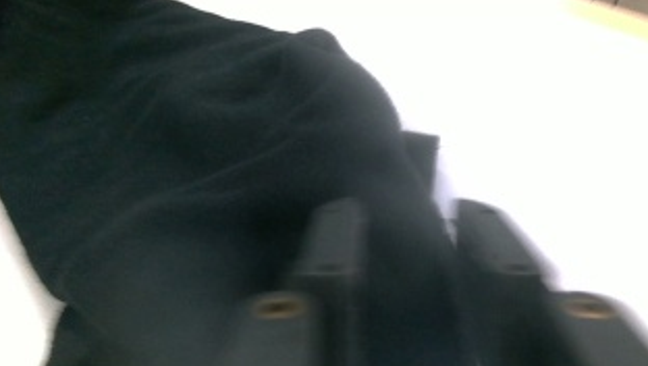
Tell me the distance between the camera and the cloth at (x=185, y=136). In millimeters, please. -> Approx. 180 millimetres
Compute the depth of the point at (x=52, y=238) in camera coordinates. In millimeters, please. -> Approx. 172 millimetres
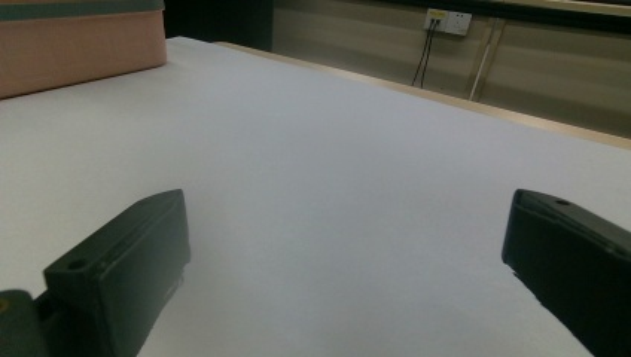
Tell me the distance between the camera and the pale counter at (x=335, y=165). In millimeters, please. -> Approx. 279 millimetres
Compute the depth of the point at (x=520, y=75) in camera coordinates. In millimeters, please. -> Approx. 1294 millimetres
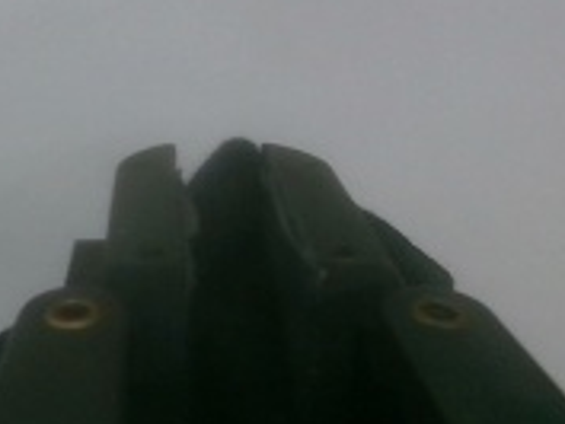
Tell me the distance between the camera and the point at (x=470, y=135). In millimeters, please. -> Approx. 218 millimetres
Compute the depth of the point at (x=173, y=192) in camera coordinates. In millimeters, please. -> Approx. 96 millimetres
